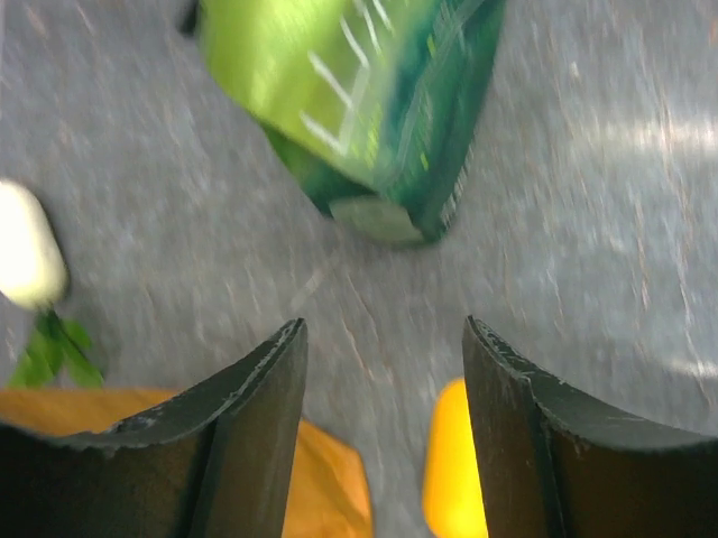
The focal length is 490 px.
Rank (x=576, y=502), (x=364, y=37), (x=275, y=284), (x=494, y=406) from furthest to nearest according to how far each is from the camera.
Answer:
(x=275, y=284), (x=364, y=37), (x=494, y=406), (x=576, y=502)

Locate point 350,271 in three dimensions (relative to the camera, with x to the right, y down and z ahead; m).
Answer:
(-0.006, 0.002, 0.398)

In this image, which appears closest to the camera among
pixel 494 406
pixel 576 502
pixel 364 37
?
pixel 576 502

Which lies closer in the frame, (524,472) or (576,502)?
(576,502)

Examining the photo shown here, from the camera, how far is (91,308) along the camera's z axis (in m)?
0.496

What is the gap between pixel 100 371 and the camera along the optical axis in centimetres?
49.4

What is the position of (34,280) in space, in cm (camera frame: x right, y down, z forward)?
(-30.2, 1.1, 46.9)

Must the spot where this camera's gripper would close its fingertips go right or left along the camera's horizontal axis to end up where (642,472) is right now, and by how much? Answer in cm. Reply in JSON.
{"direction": "right", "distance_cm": 1.9}

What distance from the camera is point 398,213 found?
0.280 meters

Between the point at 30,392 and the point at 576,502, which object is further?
the point at 30,392

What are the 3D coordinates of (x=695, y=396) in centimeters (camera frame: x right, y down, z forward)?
(22.8, 8.6, 31.1)

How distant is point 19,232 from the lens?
0.473 metres

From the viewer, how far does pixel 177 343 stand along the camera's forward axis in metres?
0.460

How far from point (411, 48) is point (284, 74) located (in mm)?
80

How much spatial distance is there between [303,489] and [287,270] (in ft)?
0.567

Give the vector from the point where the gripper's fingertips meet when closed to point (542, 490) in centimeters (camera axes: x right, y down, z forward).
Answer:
(2.0, 1.5, -7.6)

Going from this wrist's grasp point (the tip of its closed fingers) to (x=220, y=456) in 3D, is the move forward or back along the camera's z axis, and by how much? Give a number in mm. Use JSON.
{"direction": "back", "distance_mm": 76}

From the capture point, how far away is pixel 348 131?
202mm

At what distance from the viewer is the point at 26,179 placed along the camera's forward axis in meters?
0.525

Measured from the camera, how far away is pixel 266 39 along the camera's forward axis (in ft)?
0.516

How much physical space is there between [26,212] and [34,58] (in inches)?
6.58

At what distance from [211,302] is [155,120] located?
0.180 metres

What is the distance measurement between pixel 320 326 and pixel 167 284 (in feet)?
0.523

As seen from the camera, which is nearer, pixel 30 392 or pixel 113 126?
pixel 30 392

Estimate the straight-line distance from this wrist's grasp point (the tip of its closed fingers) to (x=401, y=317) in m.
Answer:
0.236

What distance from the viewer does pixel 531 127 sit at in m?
0.346

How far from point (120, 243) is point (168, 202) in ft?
0.226
